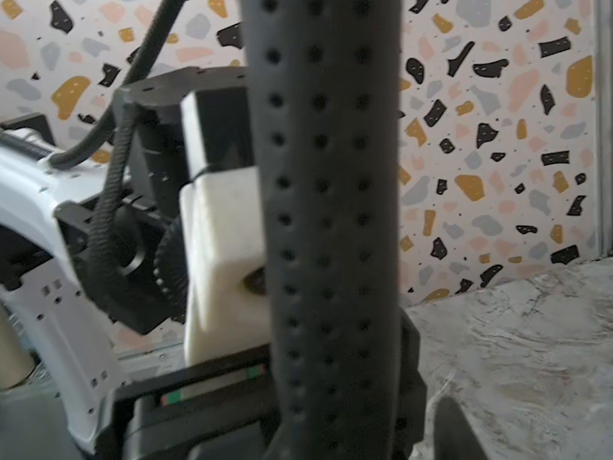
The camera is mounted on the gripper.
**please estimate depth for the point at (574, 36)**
Maybe 64.2 cm.

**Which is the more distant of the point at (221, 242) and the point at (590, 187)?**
The point at (590, 187), by depth.

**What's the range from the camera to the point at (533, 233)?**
I'd estimate 79.9 cm.

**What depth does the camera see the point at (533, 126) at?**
Somewhere near 71.2 cm.

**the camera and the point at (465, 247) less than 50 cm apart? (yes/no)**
No.

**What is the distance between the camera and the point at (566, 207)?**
Around 77.1 cm.

